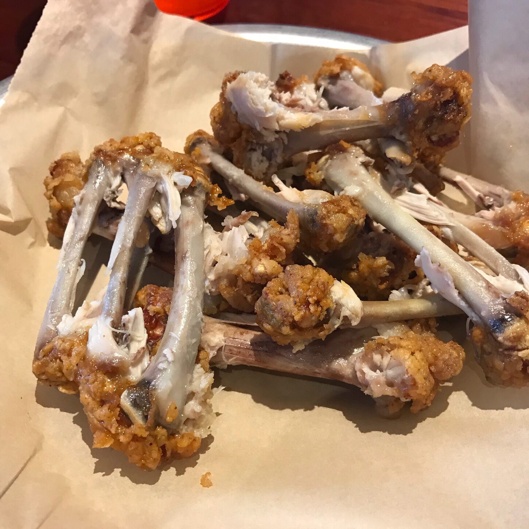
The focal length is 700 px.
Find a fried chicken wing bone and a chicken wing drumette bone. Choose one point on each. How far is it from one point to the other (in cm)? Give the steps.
Fried chicken wing bone: at (120, 336), depth ≈ 17.4 cm
Chicken wing drumette bone: at (329, 358), depth ≈ 17.8 cm
Difference in the image plane ≈ 5.3 cm
Depth difference = 17.8 − 17.4 = 0.4 cm
Total distance = √(difference in the image plane² + depth difference²) = √(5.3² + 0.4²) = 5.3 cm
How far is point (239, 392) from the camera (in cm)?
18.7
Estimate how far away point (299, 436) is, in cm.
17.5
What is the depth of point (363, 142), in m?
0.204
